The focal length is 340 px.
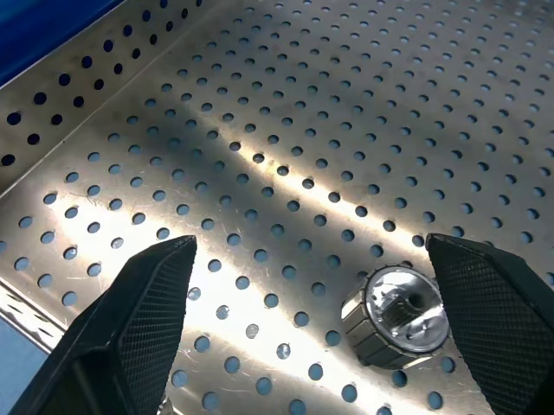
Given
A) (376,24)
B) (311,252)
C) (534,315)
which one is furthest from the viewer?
(376,24)

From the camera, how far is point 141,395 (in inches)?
2.48

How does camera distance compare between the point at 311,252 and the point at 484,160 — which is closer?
the point at 311,252

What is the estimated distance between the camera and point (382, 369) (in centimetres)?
14.3

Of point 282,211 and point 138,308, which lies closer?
point 138,308

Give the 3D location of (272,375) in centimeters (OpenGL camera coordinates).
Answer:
(0.0, -7.1, -14.0)

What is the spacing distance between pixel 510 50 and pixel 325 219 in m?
0.210

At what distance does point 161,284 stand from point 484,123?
226mm

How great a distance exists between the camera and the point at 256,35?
0.241 metres

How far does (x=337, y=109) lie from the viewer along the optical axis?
21.3 centimetres

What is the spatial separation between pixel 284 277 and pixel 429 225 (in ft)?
0.272

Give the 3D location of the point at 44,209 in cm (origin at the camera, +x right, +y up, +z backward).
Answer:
(-11.5, -0.2, -17.0)

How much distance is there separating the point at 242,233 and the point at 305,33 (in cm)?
16.7

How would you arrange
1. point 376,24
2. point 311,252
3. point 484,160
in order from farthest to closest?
point 376,24
point 484,160
point 311,252

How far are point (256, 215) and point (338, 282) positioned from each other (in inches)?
2.06

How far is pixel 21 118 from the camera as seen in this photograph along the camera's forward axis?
0.165 metres

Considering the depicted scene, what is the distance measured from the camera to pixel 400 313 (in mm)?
125

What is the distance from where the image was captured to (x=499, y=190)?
0.193m

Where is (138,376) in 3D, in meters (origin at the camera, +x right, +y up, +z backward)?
(-0.025, -0.032, -0.062)

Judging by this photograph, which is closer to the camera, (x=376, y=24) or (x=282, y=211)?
(x=282, y=211)

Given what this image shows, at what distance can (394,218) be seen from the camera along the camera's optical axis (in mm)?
179

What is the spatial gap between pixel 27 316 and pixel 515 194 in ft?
0.840

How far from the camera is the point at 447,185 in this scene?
0.192 meters
